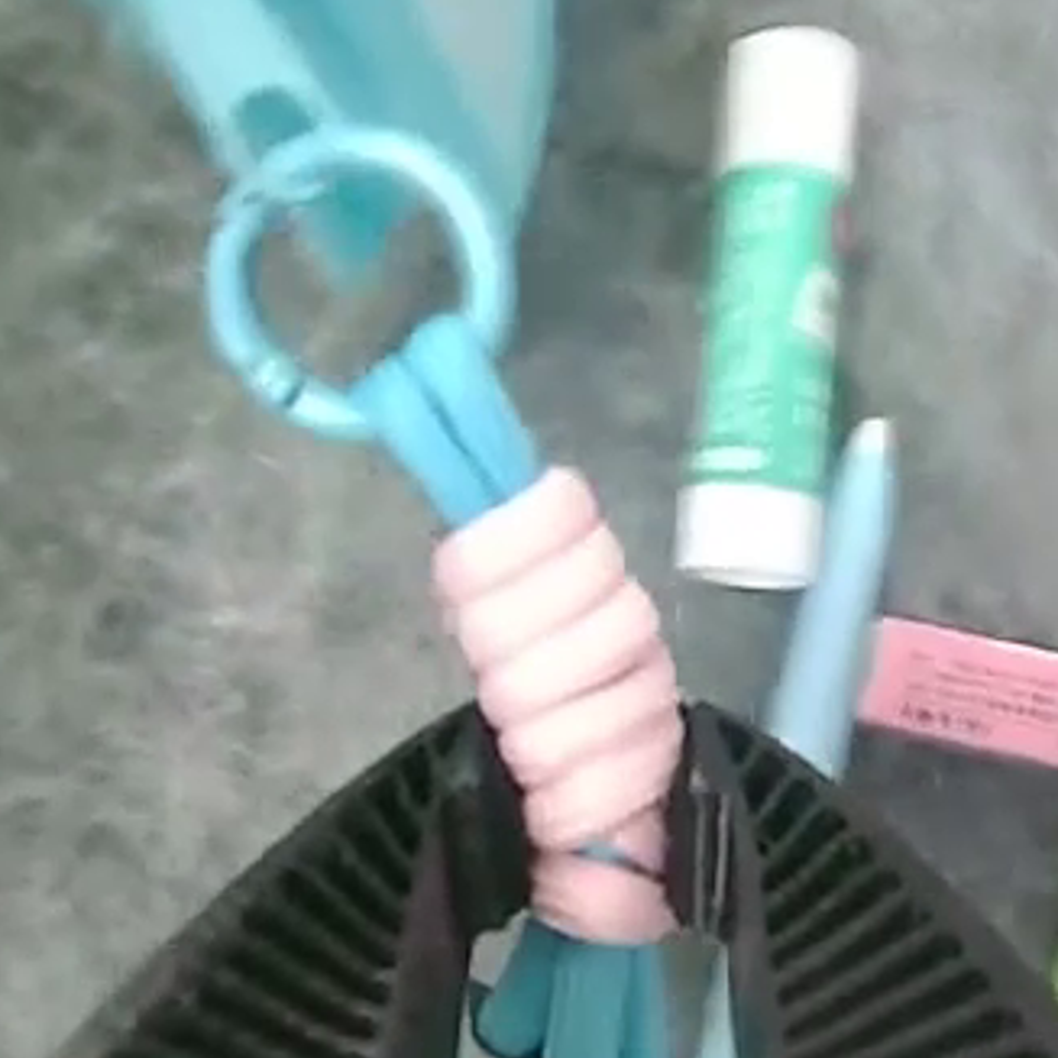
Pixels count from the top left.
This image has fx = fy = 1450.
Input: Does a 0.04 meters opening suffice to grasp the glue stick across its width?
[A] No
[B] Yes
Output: [B] Yes
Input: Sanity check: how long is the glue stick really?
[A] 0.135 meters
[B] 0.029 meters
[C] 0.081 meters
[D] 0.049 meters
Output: [C] 0.081 meters
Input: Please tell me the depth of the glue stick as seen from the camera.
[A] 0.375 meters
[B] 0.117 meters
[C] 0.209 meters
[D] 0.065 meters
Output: [C] 0.209 meters
